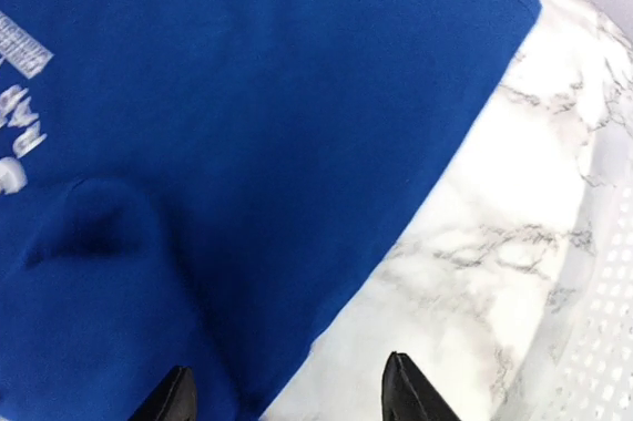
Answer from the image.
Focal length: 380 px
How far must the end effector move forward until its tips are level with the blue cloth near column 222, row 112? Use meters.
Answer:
0.105 m
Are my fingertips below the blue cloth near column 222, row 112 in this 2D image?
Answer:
yes
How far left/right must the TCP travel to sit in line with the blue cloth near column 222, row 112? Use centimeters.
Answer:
left 2.5 cm
